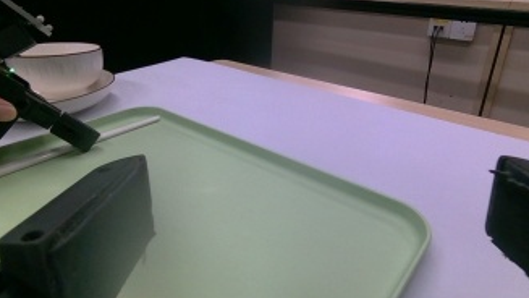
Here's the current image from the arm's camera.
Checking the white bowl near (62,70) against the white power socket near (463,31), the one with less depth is the white bowl.
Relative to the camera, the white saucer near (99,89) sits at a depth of 46.4 cm.
